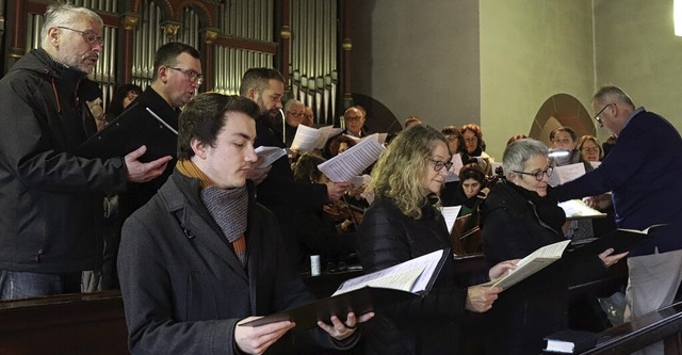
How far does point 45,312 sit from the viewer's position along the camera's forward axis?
78.7 inches

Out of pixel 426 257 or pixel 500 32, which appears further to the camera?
pixel 500 32

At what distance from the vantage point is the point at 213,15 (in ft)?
23.0

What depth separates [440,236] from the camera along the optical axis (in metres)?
2.46

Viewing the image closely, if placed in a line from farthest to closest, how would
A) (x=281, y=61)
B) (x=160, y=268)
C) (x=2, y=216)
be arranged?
(x=281, y=61) → (x=2, y=216) → (x=160, y=268)

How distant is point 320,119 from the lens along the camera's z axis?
7.84 m

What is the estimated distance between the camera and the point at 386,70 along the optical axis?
8.41 metres

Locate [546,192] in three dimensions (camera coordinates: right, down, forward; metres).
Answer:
(0.93, 0.07, 3.13)

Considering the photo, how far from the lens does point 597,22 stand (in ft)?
30.4

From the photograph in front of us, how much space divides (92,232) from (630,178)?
288 cm

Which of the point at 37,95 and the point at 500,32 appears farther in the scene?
the point at 500,32

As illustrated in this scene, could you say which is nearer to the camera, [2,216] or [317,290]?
[2,216]

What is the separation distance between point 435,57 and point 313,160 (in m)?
4.09

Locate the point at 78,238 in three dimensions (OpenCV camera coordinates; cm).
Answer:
(-90, 21, 236)

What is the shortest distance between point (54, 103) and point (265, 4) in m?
5.29

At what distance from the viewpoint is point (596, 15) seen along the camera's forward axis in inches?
366

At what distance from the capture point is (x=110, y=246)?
3201mm

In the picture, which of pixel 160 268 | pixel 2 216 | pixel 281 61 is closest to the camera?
pixel 160 268

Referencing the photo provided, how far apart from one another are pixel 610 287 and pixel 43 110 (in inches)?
145

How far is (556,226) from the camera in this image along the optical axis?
3082 millimetres

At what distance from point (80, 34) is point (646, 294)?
10.4 ft

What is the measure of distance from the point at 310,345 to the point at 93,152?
3.41ft

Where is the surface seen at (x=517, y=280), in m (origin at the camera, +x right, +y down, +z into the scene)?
(0.60, 0.35, 2.33)
